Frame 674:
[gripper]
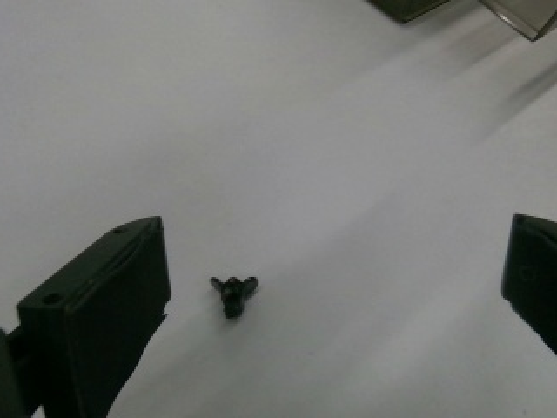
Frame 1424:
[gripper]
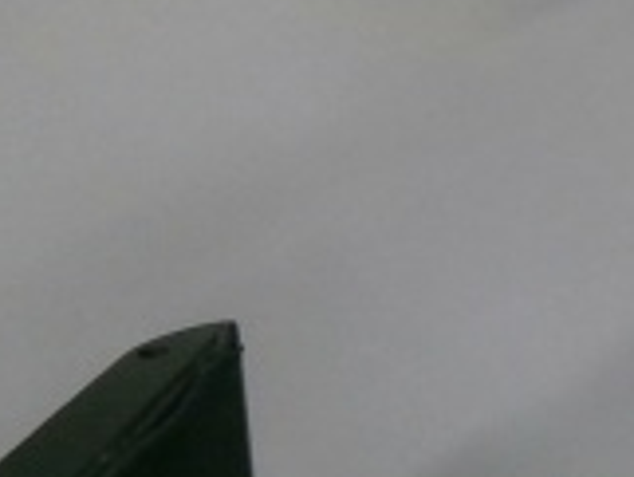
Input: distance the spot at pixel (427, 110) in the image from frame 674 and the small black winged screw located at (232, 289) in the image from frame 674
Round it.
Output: 13 cm
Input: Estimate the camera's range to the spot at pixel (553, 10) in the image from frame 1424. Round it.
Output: Close to 20 cm.
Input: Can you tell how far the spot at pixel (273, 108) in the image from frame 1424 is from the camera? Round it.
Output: Close to 19 cm.
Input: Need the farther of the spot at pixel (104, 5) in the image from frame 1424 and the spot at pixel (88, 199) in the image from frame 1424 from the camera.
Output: The spot at pixel (104, 5) in the image from frame 1424, it's more distant.
